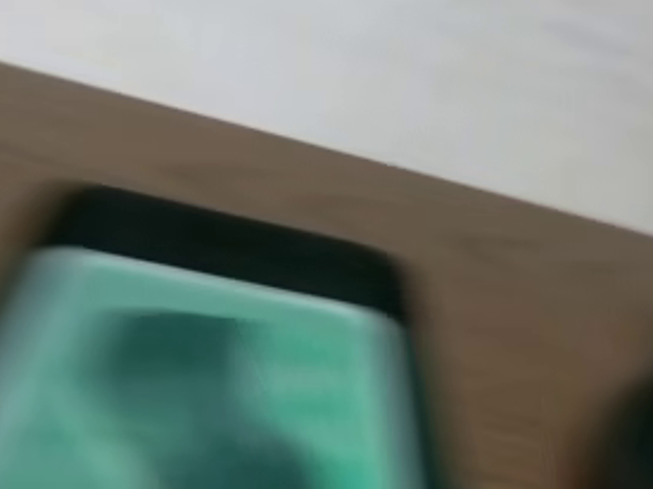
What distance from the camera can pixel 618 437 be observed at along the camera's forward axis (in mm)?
385

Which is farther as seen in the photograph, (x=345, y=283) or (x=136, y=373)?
(x=345, y=283)

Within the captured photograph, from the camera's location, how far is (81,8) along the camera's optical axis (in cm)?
56.1

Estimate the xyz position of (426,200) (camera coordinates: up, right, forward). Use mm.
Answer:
(32, 76, 577)

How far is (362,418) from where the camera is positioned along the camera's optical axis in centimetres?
34.9

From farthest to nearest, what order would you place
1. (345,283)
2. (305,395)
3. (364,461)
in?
(345,283) > (305,395) > (364,461)

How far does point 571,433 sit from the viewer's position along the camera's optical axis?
38.8cm

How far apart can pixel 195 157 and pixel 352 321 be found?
0.191 metres

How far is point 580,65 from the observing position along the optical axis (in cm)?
57.5

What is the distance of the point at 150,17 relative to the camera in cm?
56.3

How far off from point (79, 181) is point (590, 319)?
1.080ft

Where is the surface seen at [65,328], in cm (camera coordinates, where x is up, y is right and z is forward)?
(-3.8, -11.5, 35.2)

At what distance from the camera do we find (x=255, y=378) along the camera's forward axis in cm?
35.5

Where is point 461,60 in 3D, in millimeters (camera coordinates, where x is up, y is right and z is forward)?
(136, 102, 575)

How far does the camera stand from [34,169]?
0.470 metres

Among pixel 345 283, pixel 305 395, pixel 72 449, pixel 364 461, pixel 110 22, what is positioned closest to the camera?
pixel 72 449

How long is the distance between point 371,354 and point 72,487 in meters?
0.162

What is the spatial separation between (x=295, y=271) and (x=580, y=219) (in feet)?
1.035

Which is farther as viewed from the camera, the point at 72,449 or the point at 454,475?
the point at 454,475

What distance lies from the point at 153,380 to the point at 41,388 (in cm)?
4.5

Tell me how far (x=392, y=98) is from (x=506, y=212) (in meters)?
0.125

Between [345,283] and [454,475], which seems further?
[345,283]

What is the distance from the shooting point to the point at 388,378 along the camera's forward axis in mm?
380
